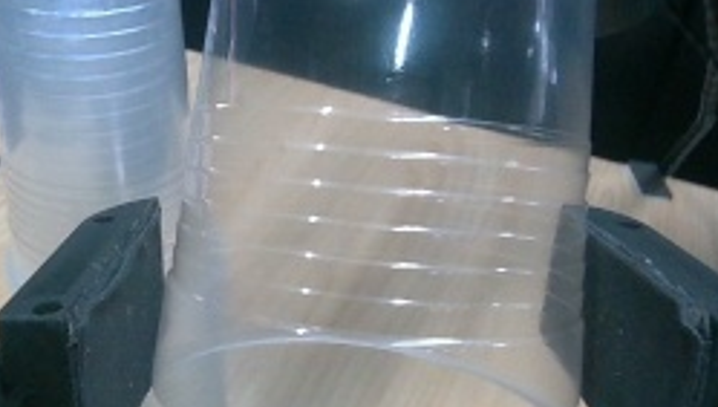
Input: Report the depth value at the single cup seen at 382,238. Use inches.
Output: around 2.6 in
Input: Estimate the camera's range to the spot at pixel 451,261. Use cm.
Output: around 6.7 cm
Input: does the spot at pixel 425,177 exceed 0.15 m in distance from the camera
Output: no
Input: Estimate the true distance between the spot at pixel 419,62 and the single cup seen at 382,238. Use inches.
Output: around 0.7 in
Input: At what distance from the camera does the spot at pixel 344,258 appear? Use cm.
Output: around 6.7 cm
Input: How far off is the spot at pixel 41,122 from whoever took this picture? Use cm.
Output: around 15.6 cm
